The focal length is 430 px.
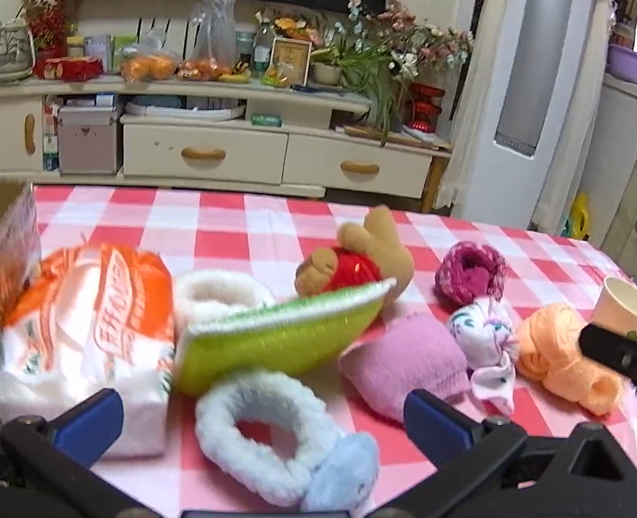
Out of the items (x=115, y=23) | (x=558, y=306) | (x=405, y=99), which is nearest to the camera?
(x=558, y=306)

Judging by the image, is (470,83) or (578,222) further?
(578,222)

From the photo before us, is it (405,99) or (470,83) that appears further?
(405,99)

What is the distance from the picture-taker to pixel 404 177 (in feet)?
5.085

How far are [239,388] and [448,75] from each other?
168.0 centimetres

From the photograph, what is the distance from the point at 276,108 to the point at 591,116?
3.828 ft

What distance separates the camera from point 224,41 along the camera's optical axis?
128.0cm

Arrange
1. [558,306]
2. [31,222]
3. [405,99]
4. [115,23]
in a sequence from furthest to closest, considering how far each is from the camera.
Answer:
[405,99] > [115,23] > [558,306] > [31,222]

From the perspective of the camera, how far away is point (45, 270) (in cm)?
22.7

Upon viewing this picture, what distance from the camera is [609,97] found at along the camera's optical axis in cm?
159.4

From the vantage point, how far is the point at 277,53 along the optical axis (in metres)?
1.381

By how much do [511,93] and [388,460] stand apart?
4.888 feet

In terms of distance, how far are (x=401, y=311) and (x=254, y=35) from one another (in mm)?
1391

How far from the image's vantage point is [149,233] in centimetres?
41.7

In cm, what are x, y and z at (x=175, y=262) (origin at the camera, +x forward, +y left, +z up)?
(38.3, 13.1, -0.2)

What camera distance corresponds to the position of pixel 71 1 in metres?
1.224

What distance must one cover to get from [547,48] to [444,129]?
1.787 feet

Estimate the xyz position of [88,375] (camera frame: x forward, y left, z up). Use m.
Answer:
(0.176, 0.106, -0.054)

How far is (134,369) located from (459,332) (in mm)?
229

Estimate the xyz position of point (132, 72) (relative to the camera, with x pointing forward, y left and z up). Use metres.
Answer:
(1.162, 0.554, 0.591)

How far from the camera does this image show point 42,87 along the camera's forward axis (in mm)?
1119

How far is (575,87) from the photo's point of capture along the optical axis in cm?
128.5

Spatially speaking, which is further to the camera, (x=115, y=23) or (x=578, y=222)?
(x=578, y=222)
